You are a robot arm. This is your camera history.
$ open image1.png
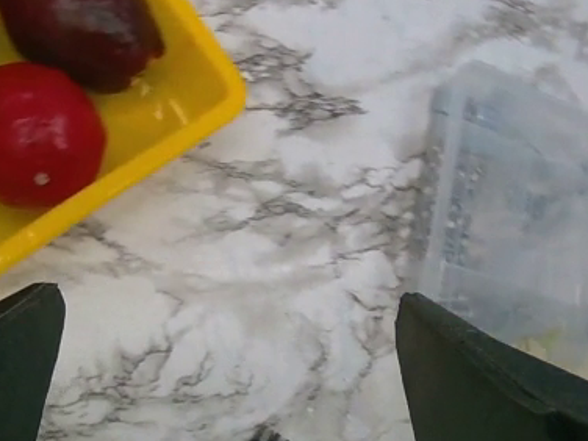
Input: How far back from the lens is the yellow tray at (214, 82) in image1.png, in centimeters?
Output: The distance between the camera and the yellow tray at (214, 82) in image1.png comes out to 34.4 cm.
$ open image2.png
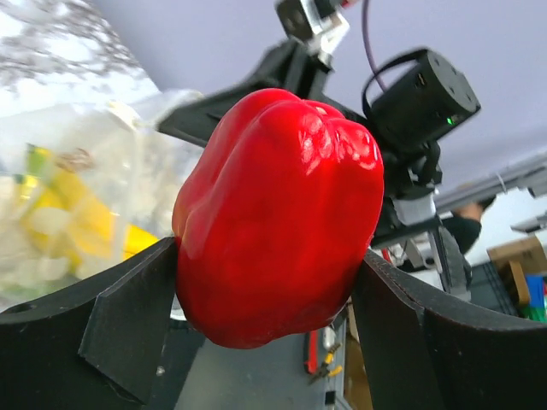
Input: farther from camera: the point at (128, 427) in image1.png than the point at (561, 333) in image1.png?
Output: no
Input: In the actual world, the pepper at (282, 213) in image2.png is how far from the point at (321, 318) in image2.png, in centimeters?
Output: As the crow flies, the pepper at (282, 213) in image2.png to the point at (321, 318) in image2.png is 4.8 cm.
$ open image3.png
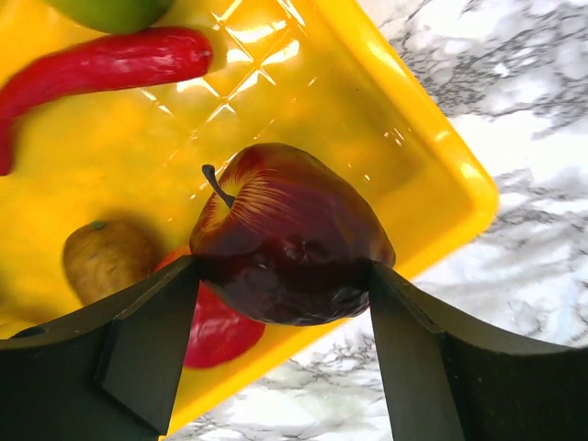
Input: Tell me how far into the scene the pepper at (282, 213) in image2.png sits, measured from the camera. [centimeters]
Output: The pepper at (282, 213) in image2.png has a depth from the camera of 9.6 cm.
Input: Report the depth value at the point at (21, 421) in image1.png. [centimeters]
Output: The estimated depth of the point at (21, 421) in image1.png from the camera is 11.9 cm.
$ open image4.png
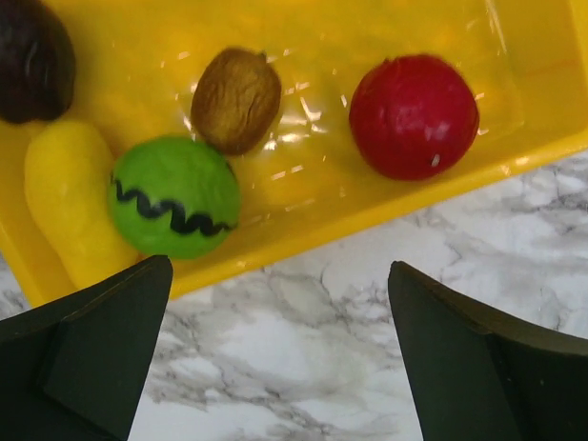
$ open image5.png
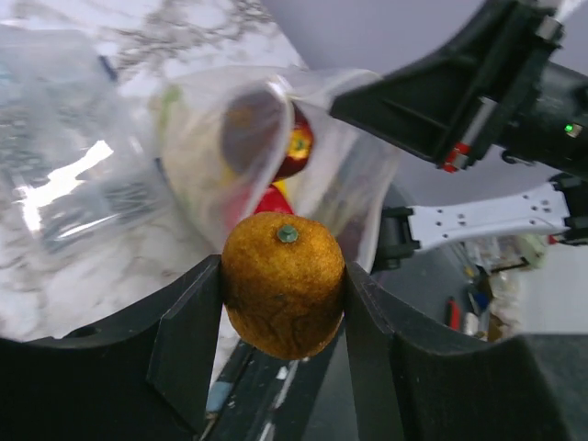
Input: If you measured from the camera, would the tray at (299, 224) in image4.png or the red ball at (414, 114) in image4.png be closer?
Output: Of the tray at (299, 224) in image4.png and the red ball at (414, 114) in image4.png, the camera is closer to the red ball.
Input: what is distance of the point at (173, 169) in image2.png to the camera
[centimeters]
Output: From the look of it, the point at (173, 169) in image2.png is 64.8 cm from the camera.
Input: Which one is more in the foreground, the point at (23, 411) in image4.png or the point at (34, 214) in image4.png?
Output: In the comparison between the point at (23, 411) in image4.png and the point at (34, 214) in image4.png, the closer to the camera is the point at (23, 411) in image4.png.
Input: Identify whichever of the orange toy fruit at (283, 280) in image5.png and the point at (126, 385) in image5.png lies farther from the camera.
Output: Comparing how far the orange toy fruit at (283, 280) in image5.png and the point at (126, 385) in image5.png are from the camera, the farther is the orange toy fruit at (283, 280) in image5.png.
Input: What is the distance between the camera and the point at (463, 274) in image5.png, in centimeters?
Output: In camera coordinates, the point at (463, 274) in image5.png has a depth of 91.0 cm.
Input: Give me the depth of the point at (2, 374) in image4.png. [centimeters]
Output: The point at (2, 374) in image4.png has a depth from the camera of 6.4 cm.
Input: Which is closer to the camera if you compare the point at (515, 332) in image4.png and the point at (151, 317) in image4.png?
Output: Of the point at (151, 317) in image4.png and the point at (515, 332) in image4.png, the one nearer the lens is the point at (515, 332) in image4.png.
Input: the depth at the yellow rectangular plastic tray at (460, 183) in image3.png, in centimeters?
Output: The camera sees the yellow rectangular plastic tray at (460, 183) in image3.png at a depth of 15.6 cm.
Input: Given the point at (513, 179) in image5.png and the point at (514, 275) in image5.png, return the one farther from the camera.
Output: Comparing the point at (513, 179) in image5.png with the point at (514, 275) in image5.png, the object at greater depth is the point at (514, 275) in image5.png.
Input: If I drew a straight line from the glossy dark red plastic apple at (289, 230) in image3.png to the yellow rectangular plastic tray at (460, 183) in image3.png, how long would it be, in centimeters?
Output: Going straight from the glossy dark red plastic apple at (289, 230) in image3.png to the yellow rectangular plastic tray at (460, 183) in image3.png covers 8.2 cm.
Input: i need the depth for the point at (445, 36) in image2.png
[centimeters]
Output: From the lens, the point at (445, 36) in image2.png is about 58.6 cm away.
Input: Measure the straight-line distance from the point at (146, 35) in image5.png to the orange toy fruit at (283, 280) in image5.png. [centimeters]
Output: The vector from the point at (146, 35) in image5.png to the orange toy fruit at (283, 280) in image5.png has a length of 46.9 cm.
